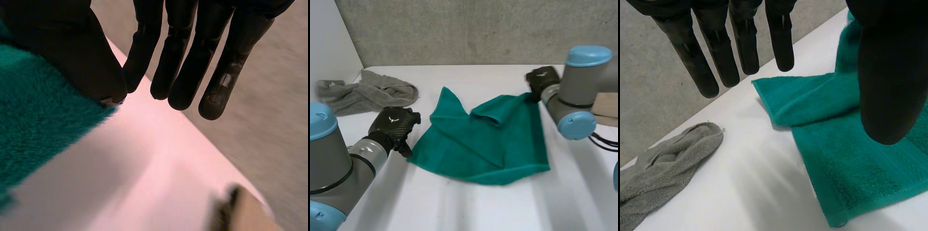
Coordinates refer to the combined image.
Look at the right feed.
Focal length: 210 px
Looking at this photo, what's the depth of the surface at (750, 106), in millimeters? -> roughly 481 mm
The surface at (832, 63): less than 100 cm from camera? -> yes
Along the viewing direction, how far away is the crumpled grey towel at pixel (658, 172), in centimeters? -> roughly 35.2 cm
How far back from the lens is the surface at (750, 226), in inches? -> roughly 8.4 in
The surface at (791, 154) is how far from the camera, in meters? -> roughly 0.274 m
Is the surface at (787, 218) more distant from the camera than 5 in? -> yes
